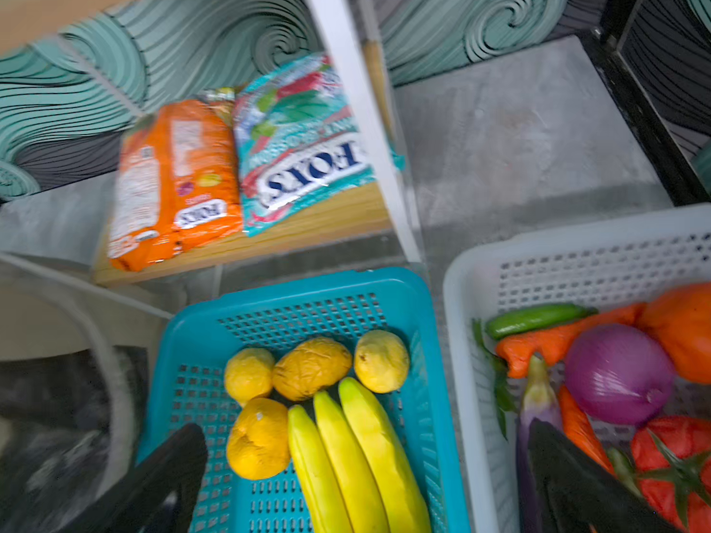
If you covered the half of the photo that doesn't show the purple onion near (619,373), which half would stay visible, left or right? Right
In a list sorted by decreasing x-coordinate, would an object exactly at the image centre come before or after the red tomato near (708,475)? After
